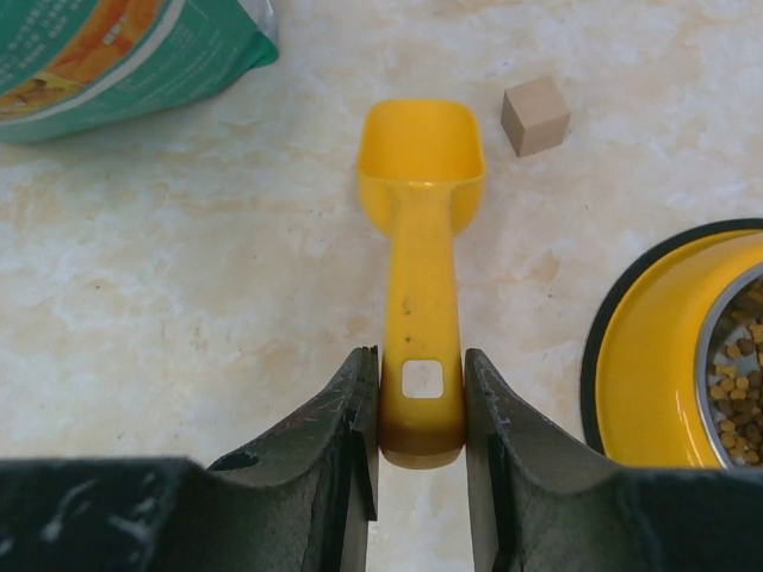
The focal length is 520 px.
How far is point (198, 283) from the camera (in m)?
0.301
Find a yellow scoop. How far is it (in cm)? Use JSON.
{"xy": [439, 161], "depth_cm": 23.6}
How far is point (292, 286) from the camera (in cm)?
29.9
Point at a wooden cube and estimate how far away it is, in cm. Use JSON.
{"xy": [533, 112], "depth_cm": 29.7}
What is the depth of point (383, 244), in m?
0.305
